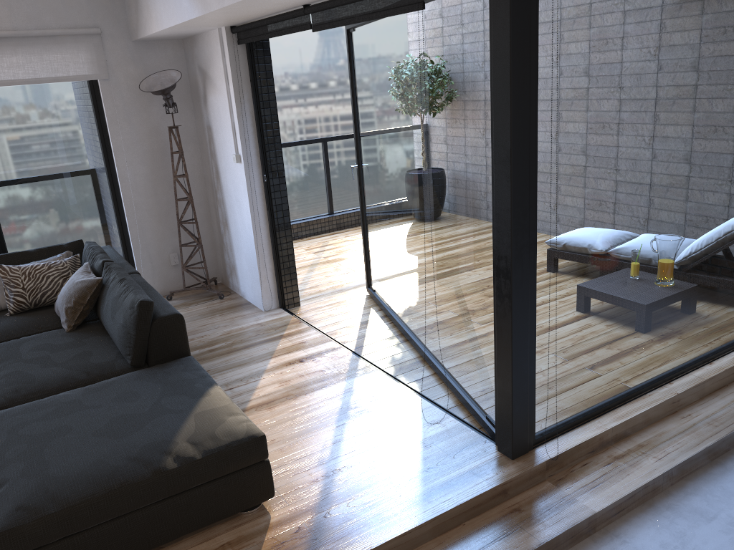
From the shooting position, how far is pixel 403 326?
4328 millimetres

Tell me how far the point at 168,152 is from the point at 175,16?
1.55 meters

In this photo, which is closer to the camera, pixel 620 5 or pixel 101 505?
pixel 101 505

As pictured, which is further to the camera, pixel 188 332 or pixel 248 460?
pixel 188 332

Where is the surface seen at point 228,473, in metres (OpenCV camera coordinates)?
(-0.55, 0.74, 2.51)

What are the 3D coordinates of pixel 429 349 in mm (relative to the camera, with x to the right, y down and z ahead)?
(377, 392, 3868)

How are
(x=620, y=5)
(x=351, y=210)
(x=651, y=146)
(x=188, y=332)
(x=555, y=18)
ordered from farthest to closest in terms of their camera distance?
1. (x=351, y=210)
2. (x=188, y=332)
3. (x=651, y=146)
4. (x=620, y=5)
5. (x=555, y=18)

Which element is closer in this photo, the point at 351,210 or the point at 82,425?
the point at 82,425

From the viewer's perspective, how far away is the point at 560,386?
2956mm

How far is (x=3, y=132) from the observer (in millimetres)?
4651

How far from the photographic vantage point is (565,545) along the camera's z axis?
2554mm

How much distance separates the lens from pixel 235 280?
5.34 meters

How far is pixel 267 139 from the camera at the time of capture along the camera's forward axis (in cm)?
460

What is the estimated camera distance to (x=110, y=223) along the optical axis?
519 cm

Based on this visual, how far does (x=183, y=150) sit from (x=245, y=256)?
1.10m

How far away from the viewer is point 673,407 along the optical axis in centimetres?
328

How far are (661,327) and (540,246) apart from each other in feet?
3.51

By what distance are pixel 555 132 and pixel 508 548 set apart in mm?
1652

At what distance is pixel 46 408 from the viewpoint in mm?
2860

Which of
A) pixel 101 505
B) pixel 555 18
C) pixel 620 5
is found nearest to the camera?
pixel 101 505

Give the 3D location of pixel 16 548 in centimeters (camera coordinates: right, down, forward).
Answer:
(-118, 89, 213)

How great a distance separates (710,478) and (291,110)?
40784mm

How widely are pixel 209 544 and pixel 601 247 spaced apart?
208 centimetres
